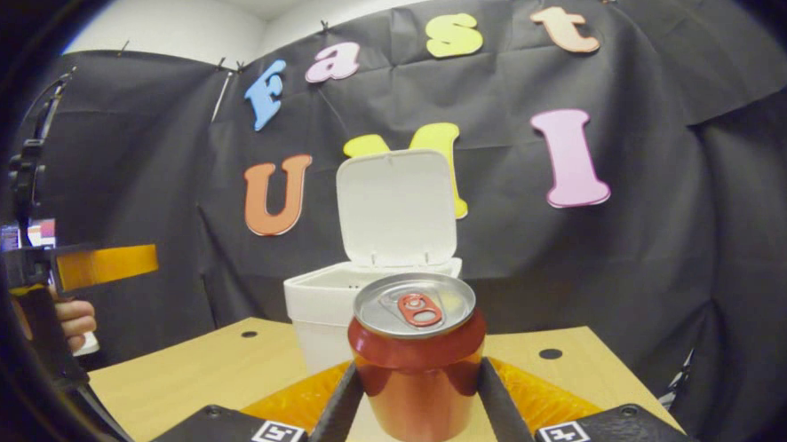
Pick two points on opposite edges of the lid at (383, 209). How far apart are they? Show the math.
Actual size ≈ 19.1 cm
Endpoints: (338, 213), (453, 205)
Size in pixels = √((453 - 338)² + (213 - 205)²) = 115 px
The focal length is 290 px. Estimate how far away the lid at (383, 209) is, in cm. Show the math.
Distance = focal length × actual size / size in pixels = 290 × 19.1 / 115 = 48.2 cm
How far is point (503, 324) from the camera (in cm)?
72.0
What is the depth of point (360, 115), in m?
0.796
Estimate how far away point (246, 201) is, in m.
0.918
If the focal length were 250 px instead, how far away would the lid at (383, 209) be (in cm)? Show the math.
Distance = focal length × actual size / size in pixels = 250 × 19.1 / 115 = 41.5 cm
